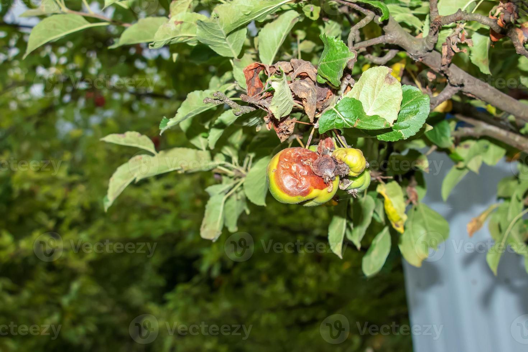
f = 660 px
- The rotten apple @ <298, 178> and point <452, 1>: distance?
- 238 mm
- Say the depth of point <378, 153>.
- 677 mm
- The yellowing leaf @ <378, 93> and point <378, 153>: distance?
- 176 mm
- I'd like to know the distance between point <265, 146> and point <399, 125>.
- 176 mm
- How far back from the lens is the yellowing leaf @ <378, 93>?
- 507 mm
